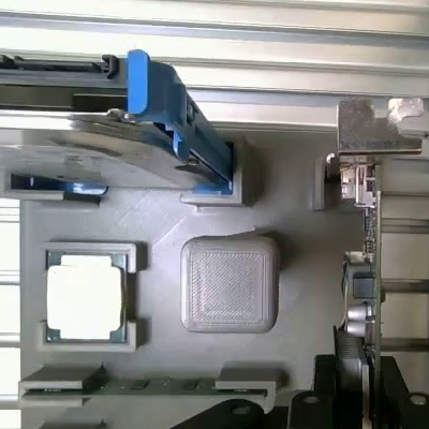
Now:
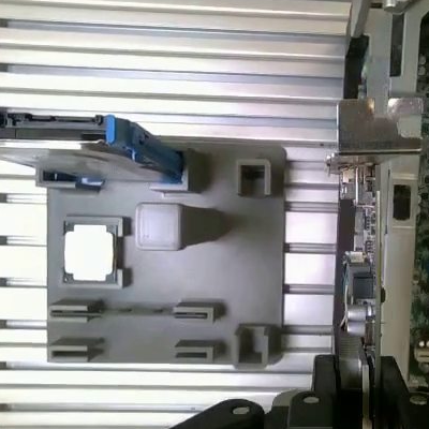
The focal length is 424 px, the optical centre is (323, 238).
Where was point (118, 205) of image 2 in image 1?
[129, 224]
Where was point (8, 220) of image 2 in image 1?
out of view
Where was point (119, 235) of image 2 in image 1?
[131, 270]
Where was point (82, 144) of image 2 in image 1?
[76, 119]
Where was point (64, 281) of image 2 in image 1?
[47, 341]
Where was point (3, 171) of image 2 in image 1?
out of view
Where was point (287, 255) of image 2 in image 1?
hidden
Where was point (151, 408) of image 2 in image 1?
out of view
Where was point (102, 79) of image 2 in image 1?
[104, 36]
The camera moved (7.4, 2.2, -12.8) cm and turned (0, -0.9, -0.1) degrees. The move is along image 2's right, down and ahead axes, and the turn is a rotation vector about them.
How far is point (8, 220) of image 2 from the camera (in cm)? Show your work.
In image 1: out of view, so can't triangulate
Depth ≈ 39.0 cm
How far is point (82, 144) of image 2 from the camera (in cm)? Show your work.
In image 1: (76, 119)
Lens distortion: small
With the camera's turn undone = (76, 119) rotated by (0, 0.9, 0.1) degrees = (85, 120)
Disparity in y = 120 - 144 = -24 px
Pixels from centre = 120 - 238 = -118 px
Depth = (focal length · move down - pixels from centre · move ahead) / disparity = (424 · 2.2 - (-118) · (-12.8)) / (-24) = (932.8 - 1510.4) / (-24) = -577.6 / (-24) = 24.1 cm
